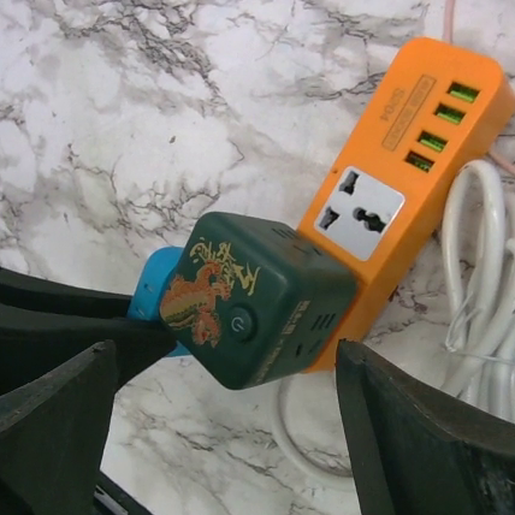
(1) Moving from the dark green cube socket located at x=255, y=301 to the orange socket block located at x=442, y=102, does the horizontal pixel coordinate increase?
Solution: Yes
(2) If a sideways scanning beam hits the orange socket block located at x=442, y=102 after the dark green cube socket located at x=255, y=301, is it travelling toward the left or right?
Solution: Right
